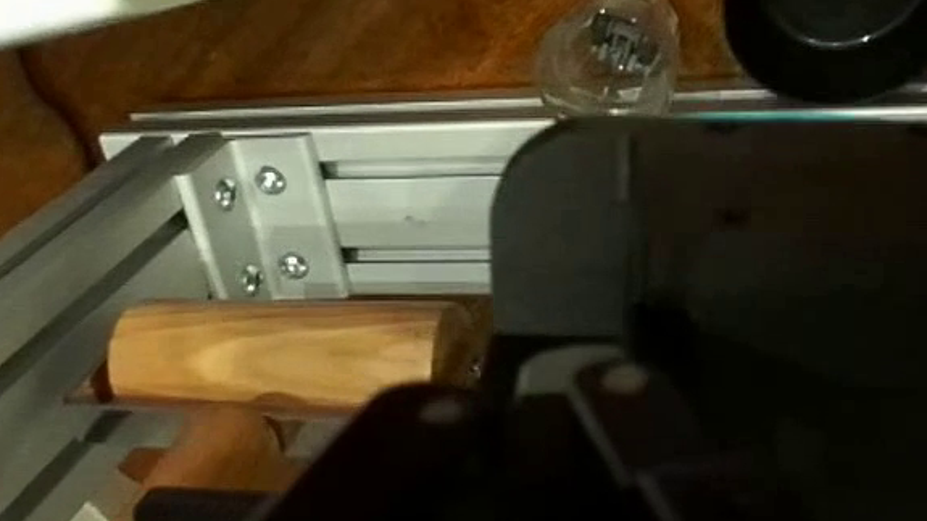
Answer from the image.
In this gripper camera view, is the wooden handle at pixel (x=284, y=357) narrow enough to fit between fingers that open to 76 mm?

yep

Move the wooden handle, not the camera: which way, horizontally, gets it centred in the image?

right

